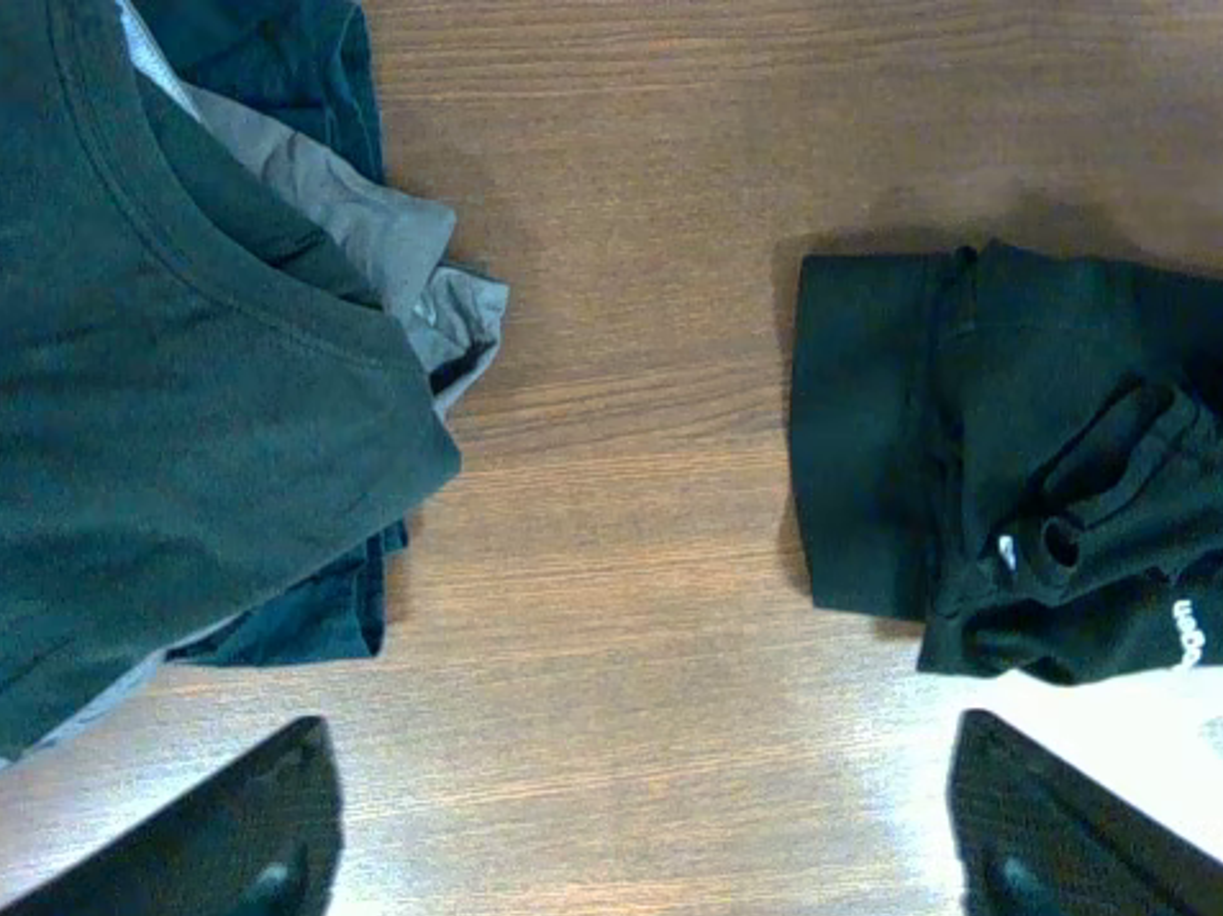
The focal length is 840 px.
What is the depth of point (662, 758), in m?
0.419
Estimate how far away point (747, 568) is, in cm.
41.6
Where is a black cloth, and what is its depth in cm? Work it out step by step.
Pixel: (1129, 463)
Edges: (1129, 265), (1129, 670)
Size in the image = 670 - 265 = 405 px
Real size: about 19.6 cm
Depth = focal length * real size / size in the image = 840 * 19.6 / 405 = 40.7 cm
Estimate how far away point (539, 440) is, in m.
0.409
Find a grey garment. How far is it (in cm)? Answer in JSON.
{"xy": [388, 227], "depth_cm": 36.5}
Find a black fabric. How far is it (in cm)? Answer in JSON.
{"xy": [275, 52], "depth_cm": 37.8}
